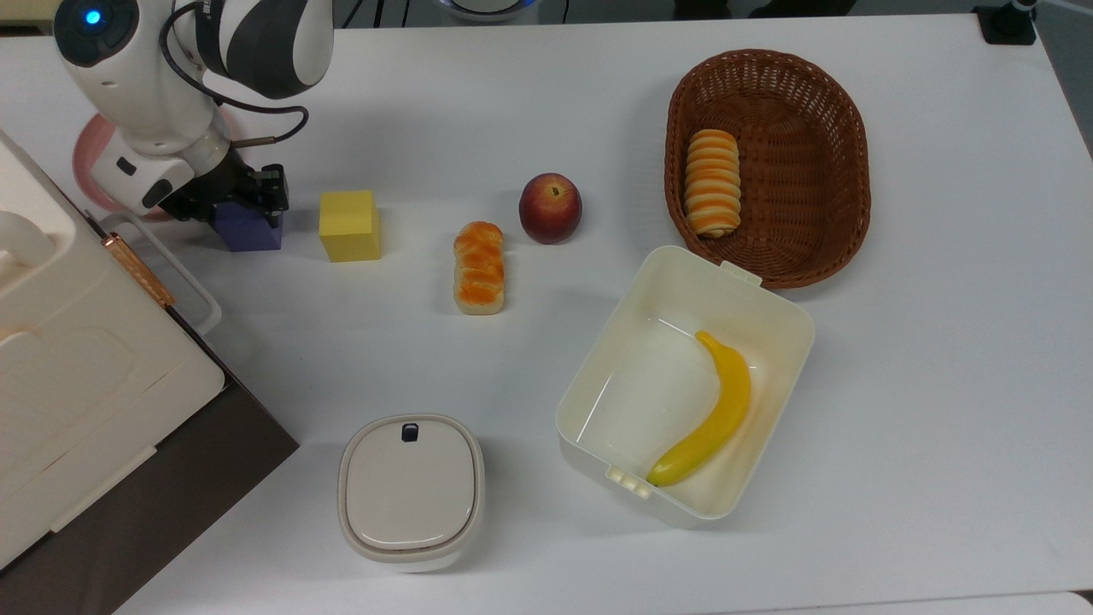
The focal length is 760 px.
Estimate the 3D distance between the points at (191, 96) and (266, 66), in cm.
7.8
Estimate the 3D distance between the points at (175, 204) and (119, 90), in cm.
25.1
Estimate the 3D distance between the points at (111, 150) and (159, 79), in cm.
13.2
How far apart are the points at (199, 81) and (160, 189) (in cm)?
10.6
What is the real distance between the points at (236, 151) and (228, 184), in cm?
3.6
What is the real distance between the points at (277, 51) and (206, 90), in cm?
11.4
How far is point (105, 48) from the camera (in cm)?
57.9
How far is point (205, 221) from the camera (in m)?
0.887
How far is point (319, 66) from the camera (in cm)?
67.1
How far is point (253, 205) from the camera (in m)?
0.846
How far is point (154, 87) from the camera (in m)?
0.618
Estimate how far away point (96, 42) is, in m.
0.579
